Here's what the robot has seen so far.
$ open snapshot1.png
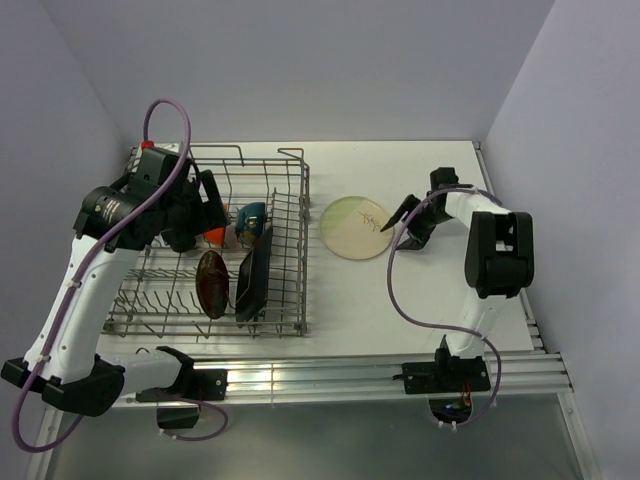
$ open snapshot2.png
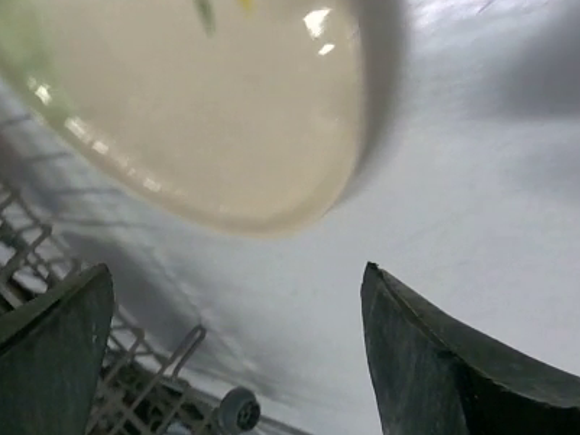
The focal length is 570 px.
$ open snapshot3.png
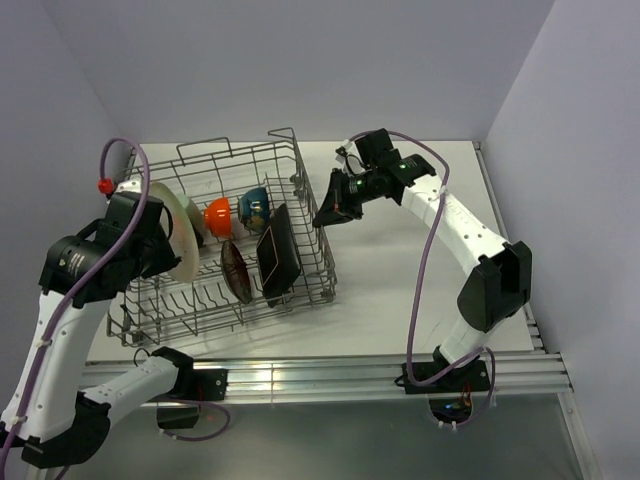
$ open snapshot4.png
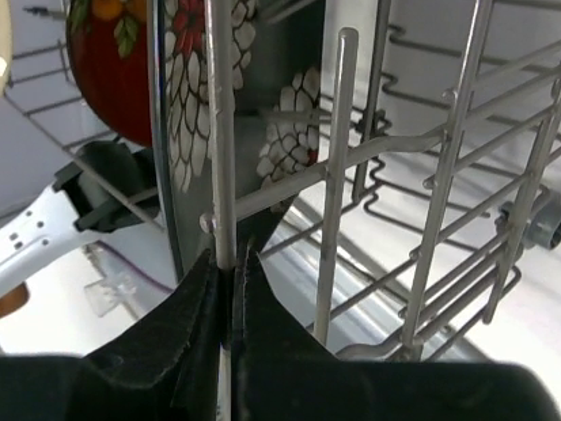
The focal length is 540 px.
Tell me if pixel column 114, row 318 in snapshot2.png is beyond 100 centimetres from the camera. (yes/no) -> no
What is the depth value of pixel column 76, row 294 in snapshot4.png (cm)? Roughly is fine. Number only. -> 111
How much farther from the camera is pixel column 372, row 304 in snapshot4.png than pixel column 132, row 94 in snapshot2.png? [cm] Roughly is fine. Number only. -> 24
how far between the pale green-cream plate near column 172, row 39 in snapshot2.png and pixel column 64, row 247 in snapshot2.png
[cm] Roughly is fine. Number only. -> 31
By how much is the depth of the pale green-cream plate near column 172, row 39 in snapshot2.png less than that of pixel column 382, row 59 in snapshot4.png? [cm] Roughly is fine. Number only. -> 15
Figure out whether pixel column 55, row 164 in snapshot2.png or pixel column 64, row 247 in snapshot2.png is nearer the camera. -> pixel column 55, row 164 in snapshot2.png
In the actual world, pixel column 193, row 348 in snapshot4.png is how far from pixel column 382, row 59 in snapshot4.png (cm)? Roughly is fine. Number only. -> 31
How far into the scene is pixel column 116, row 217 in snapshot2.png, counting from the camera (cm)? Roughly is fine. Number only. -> 36
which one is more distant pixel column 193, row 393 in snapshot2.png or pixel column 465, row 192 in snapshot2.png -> pixel column 193, row 393 in snapshot2.png
